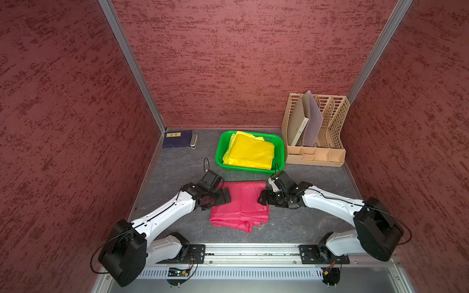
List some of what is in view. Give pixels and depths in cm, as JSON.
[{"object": "plain yellow folded raincoat", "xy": [245, 149], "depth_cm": 102.0}, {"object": "dark blue book", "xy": [178, 138], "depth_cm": 116.9}, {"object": "white binder folder", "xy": [295, 129], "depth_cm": 96.7}, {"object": "lilac plastic folder", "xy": [315, 120], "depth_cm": 95.0}, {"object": "beige desk file organizer", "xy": [329, 150], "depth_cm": 101.0}, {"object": "green plastic basket", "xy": [273, 137], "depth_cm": 106.5}]
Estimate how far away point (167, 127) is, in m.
1.259
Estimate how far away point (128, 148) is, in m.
0.886
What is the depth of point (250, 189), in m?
0.899
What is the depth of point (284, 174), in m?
0.705
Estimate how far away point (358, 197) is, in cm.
96.8
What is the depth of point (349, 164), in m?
1.085
